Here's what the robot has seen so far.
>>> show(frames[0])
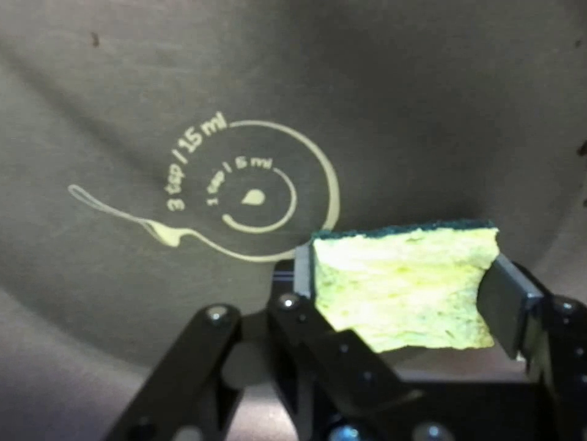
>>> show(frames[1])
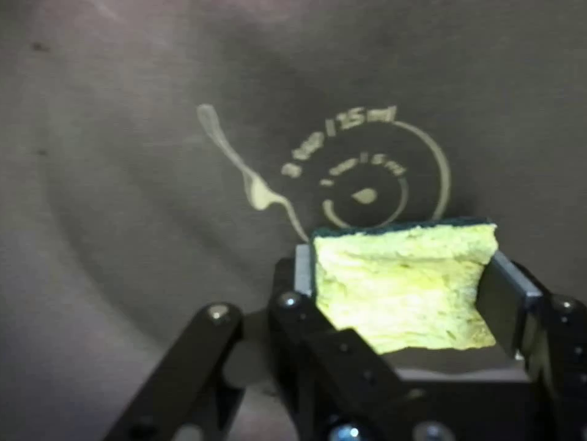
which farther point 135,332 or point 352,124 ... Point 135,332.
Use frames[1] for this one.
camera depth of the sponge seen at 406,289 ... 0.155 m.
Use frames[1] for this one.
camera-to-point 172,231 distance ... 0.172 m.
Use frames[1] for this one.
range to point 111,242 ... 0.178 m.
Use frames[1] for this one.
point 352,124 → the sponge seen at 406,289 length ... 0.059 m.
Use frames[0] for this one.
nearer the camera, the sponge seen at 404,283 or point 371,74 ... Point 371,74.
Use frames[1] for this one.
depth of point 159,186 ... 0.163 m.
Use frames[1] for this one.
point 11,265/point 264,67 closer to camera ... Point 264,67.
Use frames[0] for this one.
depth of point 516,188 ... 0.149 m.
